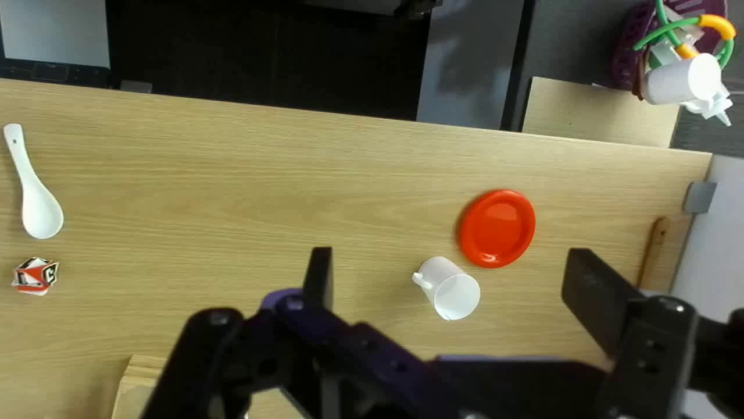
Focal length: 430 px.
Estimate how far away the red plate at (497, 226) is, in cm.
73.2
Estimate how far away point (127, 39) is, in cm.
115.3
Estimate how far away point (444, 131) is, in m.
0.64
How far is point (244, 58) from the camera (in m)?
1.23
